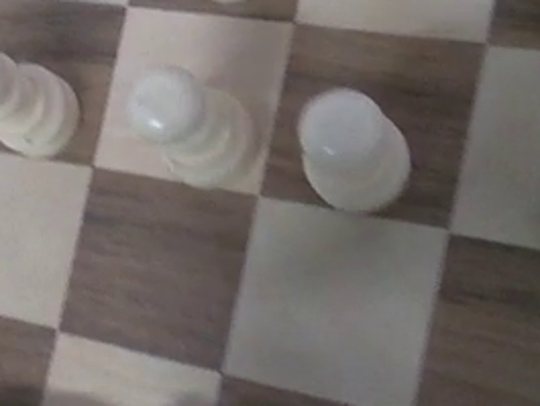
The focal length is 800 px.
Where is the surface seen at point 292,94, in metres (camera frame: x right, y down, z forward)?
(0.003, -0.018, 0.135)

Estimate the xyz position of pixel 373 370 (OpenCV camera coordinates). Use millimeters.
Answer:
(16, 26, 126)

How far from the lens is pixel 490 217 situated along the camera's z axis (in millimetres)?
127

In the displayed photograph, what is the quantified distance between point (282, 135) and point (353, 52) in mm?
18

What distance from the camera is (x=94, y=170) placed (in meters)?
0.140

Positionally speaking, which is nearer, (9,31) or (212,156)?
(212,156)

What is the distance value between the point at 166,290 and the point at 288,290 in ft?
0.068

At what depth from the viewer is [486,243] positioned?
12.6 centimetres

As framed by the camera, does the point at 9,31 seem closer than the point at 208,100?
No

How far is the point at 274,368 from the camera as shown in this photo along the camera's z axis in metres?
0.129

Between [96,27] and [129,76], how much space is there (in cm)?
1.2

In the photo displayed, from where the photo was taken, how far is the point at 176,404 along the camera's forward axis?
0.131 metres

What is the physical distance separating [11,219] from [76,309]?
0.069 ft

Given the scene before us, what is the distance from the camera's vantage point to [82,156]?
0.141 m

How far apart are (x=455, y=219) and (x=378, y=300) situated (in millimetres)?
17

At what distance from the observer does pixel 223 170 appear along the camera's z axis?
0.424 feet

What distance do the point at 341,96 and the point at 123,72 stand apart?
51 mm

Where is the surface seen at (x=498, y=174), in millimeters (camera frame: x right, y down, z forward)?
(34, -4, 127)

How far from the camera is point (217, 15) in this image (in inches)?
5.52

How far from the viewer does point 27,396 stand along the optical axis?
13.6 cm
